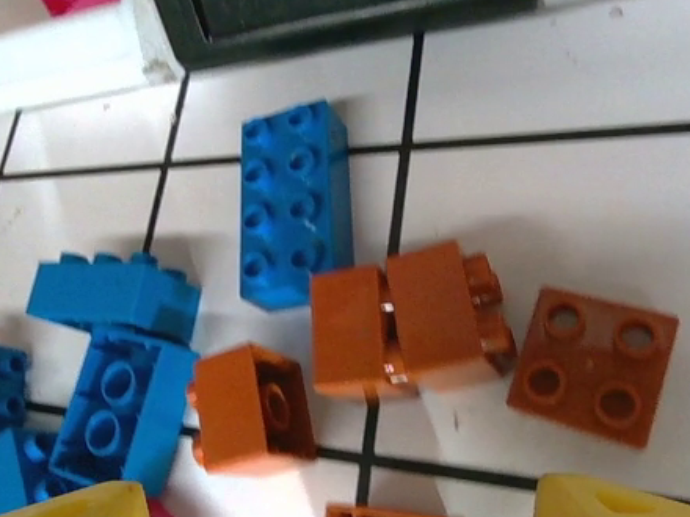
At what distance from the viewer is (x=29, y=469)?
185 millimetres

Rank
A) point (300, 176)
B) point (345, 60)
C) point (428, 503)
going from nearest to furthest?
1. point (428, 503)
2. point (300, 176)
3. point (345, 60)

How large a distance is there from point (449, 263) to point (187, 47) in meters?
0.122

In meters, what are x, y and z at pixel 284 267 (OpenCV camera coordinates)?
(-0.018, 0.003, 0.186)

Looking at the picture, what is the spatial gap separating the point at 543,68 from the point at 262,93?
0.102m

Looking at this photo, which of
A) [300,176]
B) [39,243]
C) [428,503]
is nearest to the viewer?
[428,503]

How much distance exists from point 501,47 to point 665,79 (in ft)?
0.166

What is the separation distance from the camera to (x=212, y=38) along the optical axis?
20.9 centimetres

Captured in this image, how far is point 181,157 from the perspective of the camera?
9.63 inches

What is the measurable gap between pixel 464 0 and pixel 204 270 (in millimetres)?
122

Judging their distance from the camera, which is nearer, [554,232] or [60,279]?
[554,232]

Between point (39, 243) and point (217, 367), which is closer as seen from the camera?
point (217, 367)

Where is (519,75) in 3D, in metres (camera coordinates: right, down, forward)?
(0.055, -0.058, 0.200)

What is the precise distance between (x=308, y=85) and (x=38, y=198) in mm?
133

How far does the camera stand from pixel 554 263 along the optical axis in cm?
17.6

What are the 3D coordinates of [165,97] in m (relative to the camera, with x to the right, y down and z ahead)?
(-0.075, -0.067, 0.259)

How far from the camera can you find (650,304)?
0.534 feet

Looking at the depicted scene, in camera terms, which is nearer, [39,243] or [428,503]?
[428,503]

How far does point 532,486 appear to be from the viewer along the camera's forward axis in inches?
6.23

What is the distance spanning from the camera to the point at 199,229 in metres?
0.229

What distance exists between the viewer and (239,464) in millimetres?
158

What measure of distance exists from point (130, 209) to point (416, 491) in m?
0.155

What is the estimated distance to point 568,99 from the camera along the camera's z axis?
19.1 centimetres
